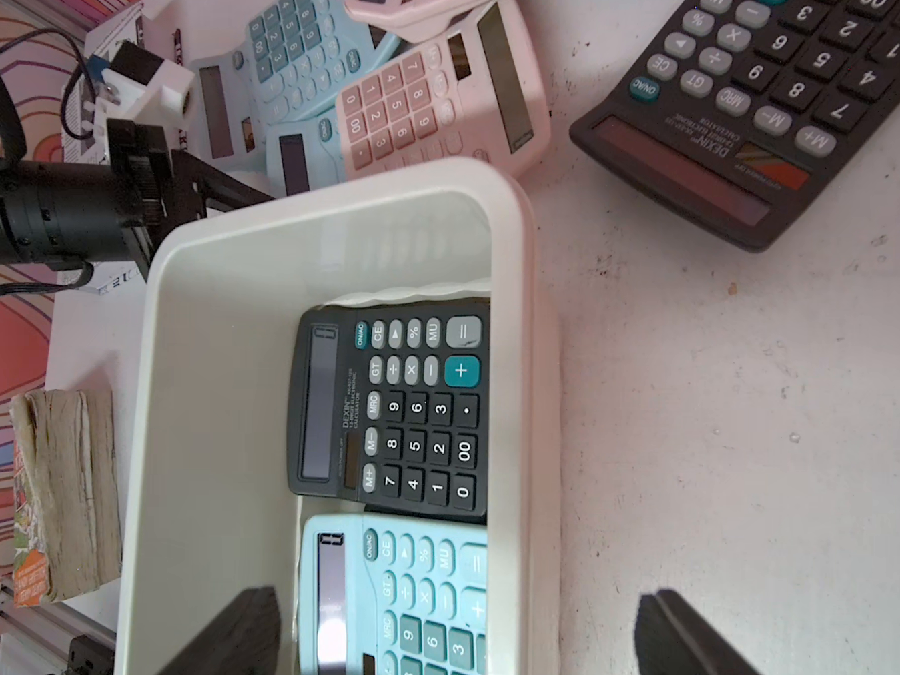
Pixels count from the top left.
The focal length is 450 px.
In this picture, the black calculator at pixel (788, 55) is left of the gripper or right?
The side of the gripper that the black calculator at pixel (788, 55) is on is the right.
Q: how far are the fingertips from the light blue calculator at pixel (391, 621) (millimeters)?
The separation between the fingertips and the light blue calculator at pixel (391, 621) measures 199 mm.
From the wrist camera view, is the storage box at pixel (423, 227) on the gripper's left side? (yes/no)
yes
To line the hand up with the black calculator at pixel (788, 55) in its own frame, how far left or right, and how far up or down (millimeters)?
The alignment correction needed for the black calculator at pixel (788, 55) in the end effector's frame is 160 mm right and 116 mm up.
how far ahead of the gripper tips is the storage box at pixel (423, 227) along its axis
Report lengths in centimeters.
The remaining forward travel before the fingers are even with the storage box at pixel (423, 227) is 13.7 cm.
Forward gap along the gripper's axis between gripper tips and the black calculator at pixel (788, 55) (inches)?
The along-axis distance from the fingertips to the black calculator at pixel (788, 55) works out to 8.1 in.
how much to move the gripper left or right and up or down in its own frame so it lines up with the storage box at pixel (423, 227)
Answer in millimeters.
The in-plane displacement from the gripper axis to the storage box at pixel (423, 227) amounts to 21 mm left and 49 mm up.
